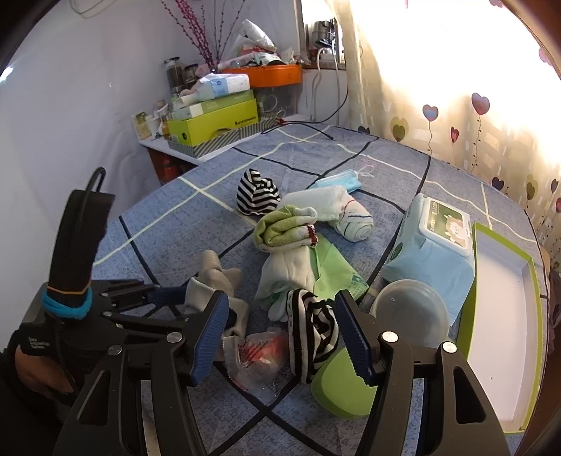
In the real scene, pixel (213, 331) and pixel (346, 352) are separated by 8.8 centimetres, point to point.
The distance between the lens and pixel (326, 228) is 28.5 centimetres.
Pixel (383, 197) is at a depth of 32.0 centimetres.
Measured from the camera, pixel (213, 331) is 8.9 centimetres away.
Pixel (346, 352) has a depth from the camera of 12.3 centimetres.
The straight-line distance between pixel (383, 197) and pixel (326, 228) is 12.4 centimetres.
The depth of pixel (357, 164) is 41.3 centimetres.
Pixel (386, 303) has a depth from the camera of 14.5 centimetres.
